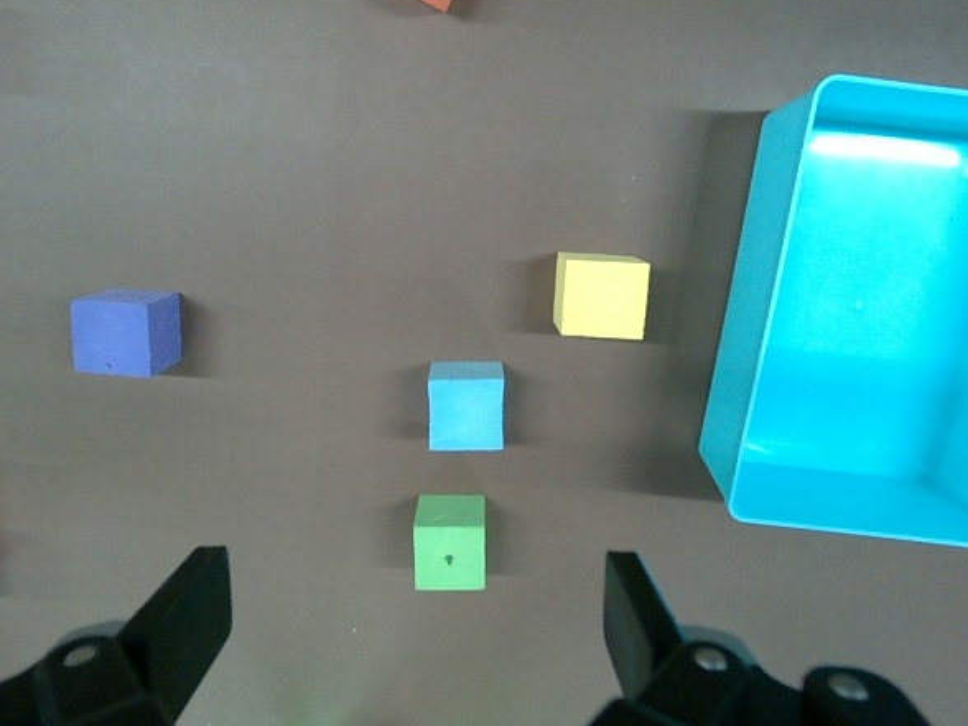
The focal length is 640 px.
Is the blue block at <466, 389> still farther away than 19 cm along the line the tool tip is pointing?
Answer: Yep.
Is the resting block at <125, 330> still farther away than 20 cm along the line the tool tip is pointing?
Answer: Yep.
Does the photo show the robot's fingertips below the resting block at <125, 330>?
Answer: Yep.
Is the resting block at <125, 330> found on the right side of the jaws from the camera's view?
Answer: Nope.
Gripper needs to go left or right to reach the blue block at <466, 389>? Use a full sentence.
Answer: With the gripper as reference, the blue block at <466, 389> sits to the right.
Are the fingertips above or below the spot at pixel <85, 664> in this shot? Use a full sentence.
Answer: The fingertips appear above the spot at pixel <85, 664> in the shot.
